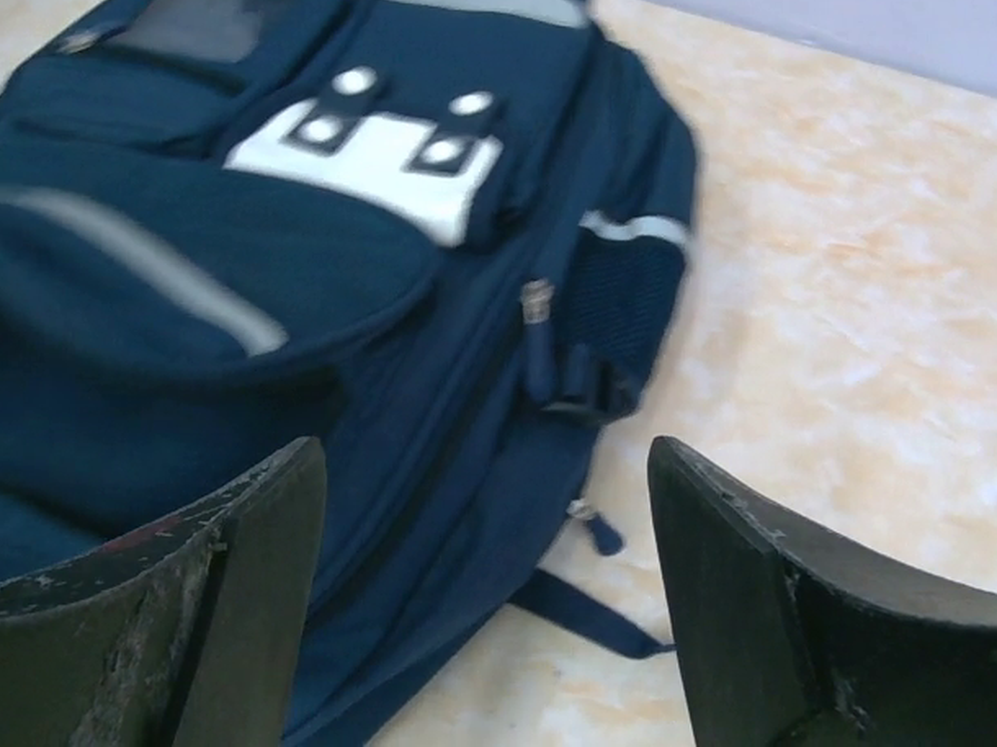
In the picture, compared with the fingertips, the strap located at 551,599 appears lower.
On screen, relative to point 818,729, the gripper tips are higher.
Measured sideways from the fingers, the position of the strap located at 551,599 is 1 inch right.
